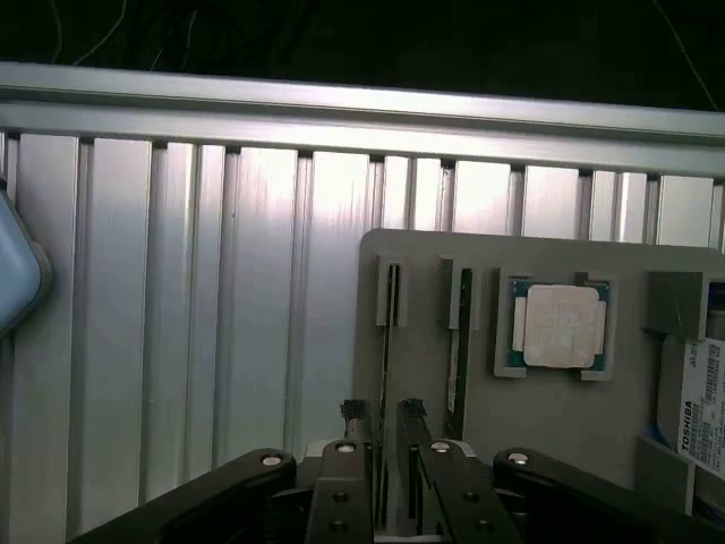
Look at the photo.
est. distance the processor chip @ x=562, y=325 to the point at x=409, y=74: 96 centimeters.
est. distance the point at x=344, y=472 to the point at x=31, y=88: 28 centimeters.
sensor-to-processor chip @ x=562, y=325 distance: 24 centimeters.
the point at x=26, y=226 camera distance: 25 centimeters.
measured depth of the point at x=409, y=74: 105 centimeters.
the point at x=66, y=477 distance from lens: 25 centimeters.
